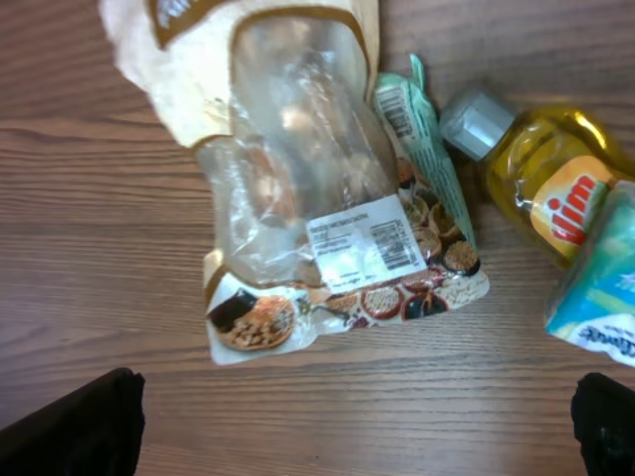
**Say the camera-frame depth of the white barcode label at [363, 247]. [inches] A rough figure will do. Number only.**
8

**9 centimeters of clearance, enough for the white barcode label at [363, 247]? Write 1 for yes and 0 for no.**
1

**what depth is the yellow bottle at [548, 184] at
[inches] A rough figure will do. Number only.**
7

